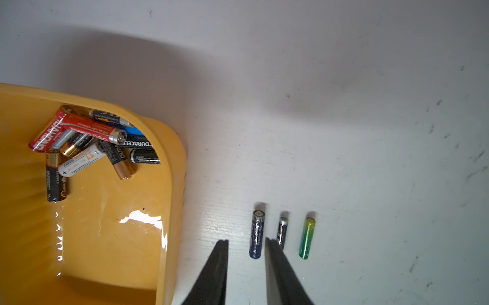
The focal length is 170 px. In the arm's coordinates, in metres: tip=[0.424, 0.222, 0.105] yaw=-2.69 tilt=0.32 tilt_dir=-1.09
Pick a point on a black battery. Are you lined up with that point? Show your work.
Black battery: at (141, 156)
Where the gripper would land: (245, 188)
Error right in the image ~ -0.102 m
Error up in the image ~ 0.036 m
Image right, in the arm's axes = (cos(yaw), sin(yaw)) = (cos(-2.69), sin(-2.69)) = (-0.900, -0.436)
Image up, in the arm's axes = (-sin(yaw), cos(yaw)) = (0.436, -0.900)
Move = error right * image right + error up * image up = -0.102 * (-0.900, -0.436) + 0.036 * (0.436, -0.900) = (0.107, 0.012) m
Goal = tip + move = (0.424, 0.222) + (0.107, 0.012) = (0.531, 0.234) m
Distance to move = sqrt(0.107**2 + 0.012**2) = 0.108 m
Lined up (within 0.02 m)? 0.108 >= 0.02, so no
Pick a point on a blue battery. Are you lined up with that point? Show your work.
Blue battery: at (258, 215)
Where the gripper would land: (245, 188)
Error right in the image ~ 0.013 m
Error up in the image ~ -0.023 m
Image right, in the arm's axes = (cos(yaw), sin(yaw)) = (cos(-2.69), sin(-2.69)) = (-0.900, -0.436)
Image up, in the arm's axes = (-sin(yaw), cos(yaw)) = (0.436, -0.900)
Move = error right * image right + error up * image up = 0.013 * (-0.900, -0.436) + (-0.023) * (0.436, -0.900) = (-0.022, 0.015) m
Goal = tip + move = (0.424, 0.222) + (-0.022, 0.015) = (0.402, 0.237) m
Distance to move = sqrt((-0.022)**2 + 0.015**2) = 0.027 m
Lined up (within 0.02 m)? 0.027 >= 0.02, so no
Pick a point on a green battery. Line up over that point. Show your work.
Green battery: at (309, 225)
Where the gripper would land: (245, 188)
Error right in the image ~ 0.068 m
Error up in the image ~ -0.034 m
Image right, in the arm's axes = (cos(yaw), sin(yaw)) = (cos(-2.69), sin(-2.69)) = (-0.900, -0.436)
Image up, in the arm's axes = (-sin(yaw), cos(yaw)) = (0.436, -0.900)
Move = error right * image right + error up * image up = 0.068 * (-0.900, -0.436) + (-0.034) * (0.436, -0.900) = (-0.076, 0.001) m
Goal = tip + move = (0.424, 0.222) + (-0.076, 0.001) = (0.348, 0.223) m
Distance to move = sqrt((-0.076)**2 + 0.001**2) = 0.076 m
Lined up before moving (within 0.02 m)? 0.076 >= 0.02, so no
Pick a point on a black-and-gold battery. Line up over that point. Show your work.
Black-and-gold battery: at (56, 188)
Where the gripper would land: (245, 188)
Error right in the image ~ -0.194 m
Error up in the image ~ 0.003 m
Image right, in the arm's axes = (cos(yaw), sin(yaw)) = (cos(-2.69), sin(-2.69)) = (-0.900, -0.436)
Image up, in the arm's axes = (-sin(yaw), cos(yaw)) = (0.436, -0.900)
Move = error right * image right + error up * image up = -0.194 * (-0.900, -0.436) + 0.003 * (0.436, -0.900) = (0.176, 0.082) m
Goal = tip + move = (0.424, 0.222) + (0.176, 0.082) = (0.600, 0.304) m
Distance to move = sqrt(0.176**2 + 0.082**2) = 0.194 m
Lined up before moving (within 0.02 m)? 0.194 >= 0.02, so no
